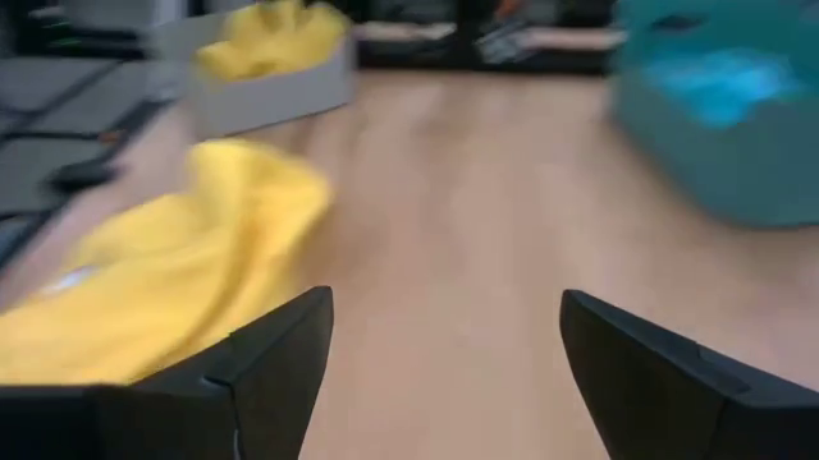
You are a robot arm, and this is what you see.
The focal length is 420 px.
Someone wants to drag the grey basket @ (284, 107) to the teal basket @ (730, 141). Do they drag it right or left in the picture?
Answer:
right
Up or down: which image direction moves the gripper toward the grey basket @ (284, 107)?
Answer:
up
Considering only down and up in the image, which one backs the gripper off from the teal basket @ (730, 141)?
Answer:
down
